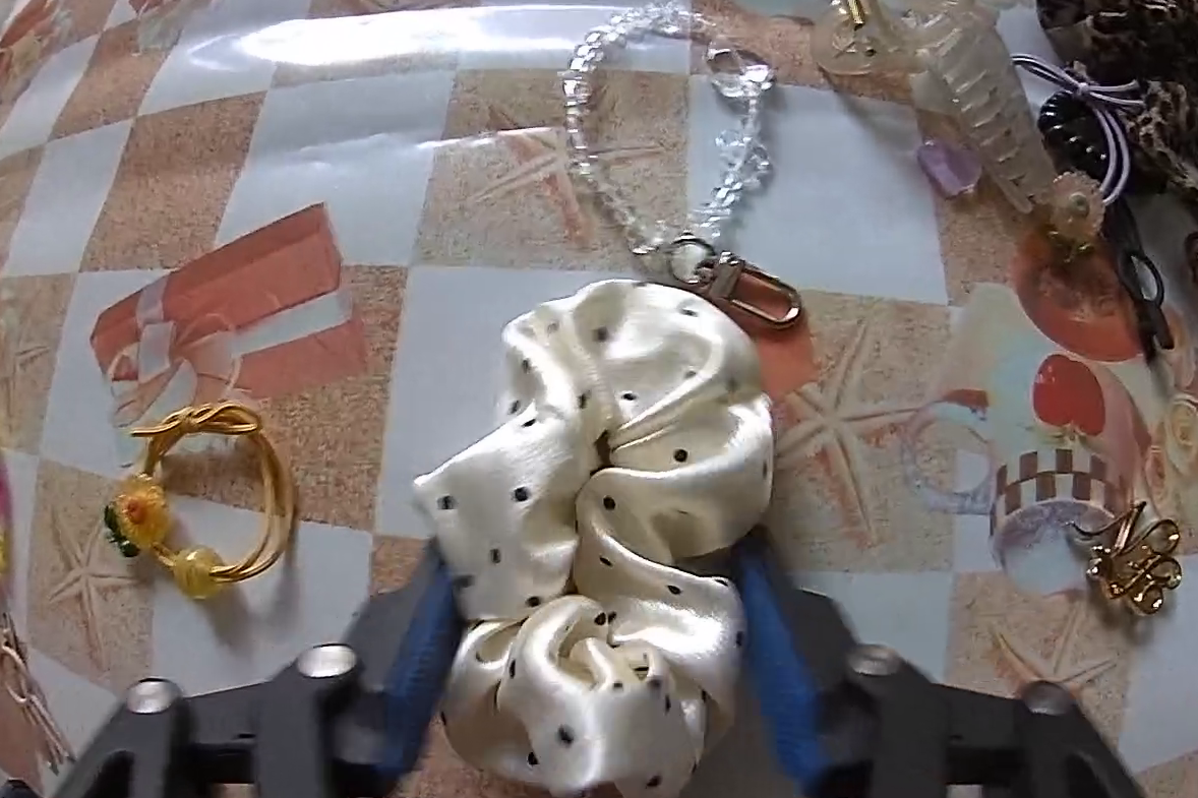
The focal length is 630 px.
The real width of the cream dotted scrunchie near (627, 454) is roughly forty-eight millimetres.
